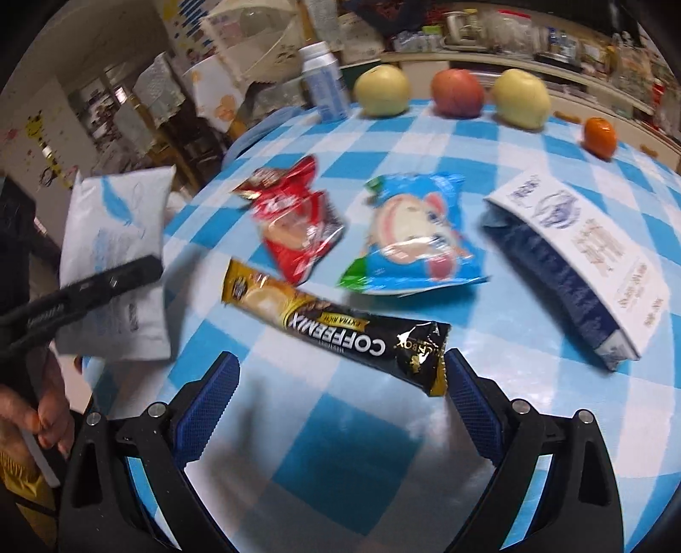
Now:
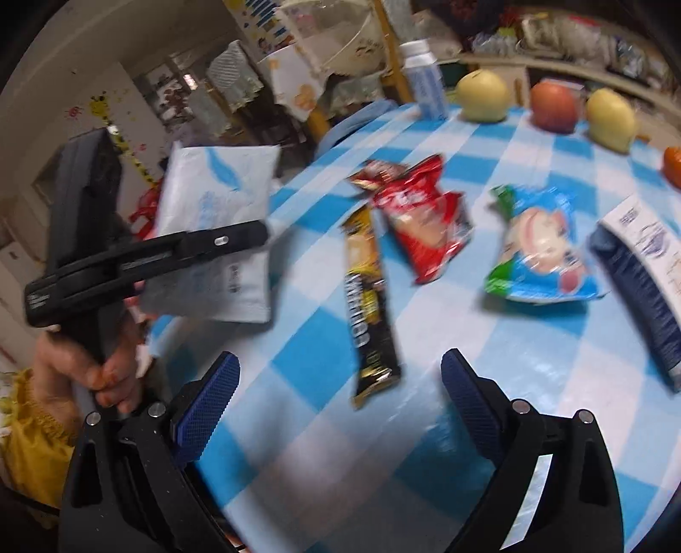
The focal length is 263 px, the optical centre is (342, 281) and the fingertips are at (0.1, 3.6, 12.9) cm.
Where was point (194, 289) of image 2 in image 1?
[98, 332]
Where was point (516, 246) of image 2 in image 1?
[375, 238]
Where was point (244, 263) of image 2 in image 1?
[141, 300]
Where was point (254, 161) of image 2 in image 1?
[146, 189]
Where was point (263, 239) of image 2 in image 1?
[157, 273]
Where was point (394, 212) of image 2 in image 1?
[265, 219]
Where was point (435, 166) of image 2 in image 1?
[306, 168]
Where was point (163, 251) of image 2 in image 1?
[58, 304]
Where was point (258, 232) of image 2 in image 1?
[150, 268]
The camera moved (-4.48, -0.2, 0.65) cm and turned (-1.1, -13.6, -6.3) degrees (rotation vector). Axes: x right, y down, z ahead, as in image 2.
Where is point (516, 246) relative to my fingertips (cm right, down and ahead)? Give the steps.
Match in image 1: (375, 238)
Lens distortion: too large to triangulate
Estimated depth ≈ 11.8 cm
Right of the camera ≈ 9.4 cm
Down from the camera ≈ -1.9 cm
From the fingertips = (right, down, depth) − fingertips = (9.4, -1.9, 11.8) − (0.1, 3.6, 12.9) = (9.3, -5.5, -1.1) cm
Is that point where the fingertips would close? no
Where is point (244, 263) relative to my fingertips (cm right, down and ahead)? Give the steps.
Match in image 1: (141, 300)
Lens distortion: too large to triangulate
Estimated depth ≈ 17.3 cm
Right of the camera ≈ -6.8 cm
Down from the camera ≈ -1.3 cm
From the fingertips = (right, down, depth) − fingertips = (-6.8, -1.3, 17.3) − (0.1, 3.6, 12.9) = (-6.9, -4.9, 4.4) cm
Is that point where the fingertips would close? no
